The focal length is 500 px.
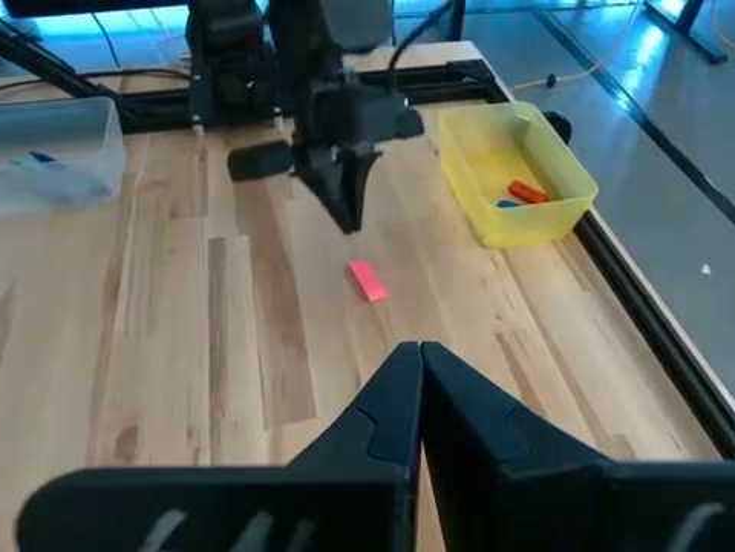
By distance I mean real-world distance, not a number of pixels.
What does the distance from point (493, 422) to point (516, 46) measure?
3141 mm

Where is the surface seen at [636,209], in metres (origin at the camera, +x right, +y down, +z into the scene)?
(1.053, -0.261, 1.919)

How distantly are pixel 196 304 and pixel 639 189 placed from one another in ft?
6.607

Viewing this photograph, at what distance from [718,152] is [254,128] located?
7.568ft

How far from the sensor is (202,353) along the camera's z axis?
46.0cm

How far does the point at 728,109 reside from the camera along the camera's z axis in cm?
240.6

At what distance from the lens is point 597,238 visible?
547mm

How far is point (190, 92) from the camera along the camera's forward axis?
688 millimetres

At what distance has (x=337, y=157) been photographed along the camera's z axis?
16.36 inches

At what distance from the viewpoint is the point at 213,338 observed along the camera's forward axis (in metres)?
0.470

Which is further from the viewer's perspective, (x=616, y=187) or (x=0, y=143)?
(x=616, y=187)

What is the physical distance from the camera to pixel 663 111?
7.826 feet

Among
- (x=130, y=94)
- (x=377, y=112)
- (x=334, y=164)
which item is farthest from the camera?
(x=130, y=94)

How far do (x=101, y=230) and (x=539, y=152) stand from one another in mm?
527

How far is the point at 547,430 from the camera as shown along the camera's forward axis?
0.219 ft

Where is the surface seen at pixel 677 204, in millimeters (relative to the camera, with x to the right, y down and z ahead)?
(1235, -284, 1943)

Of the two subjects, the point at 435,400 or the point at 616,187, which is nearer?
the point at 435,400

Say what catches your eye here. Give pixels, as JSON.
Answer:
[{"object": "blue eraser", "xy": [507, 203]}]
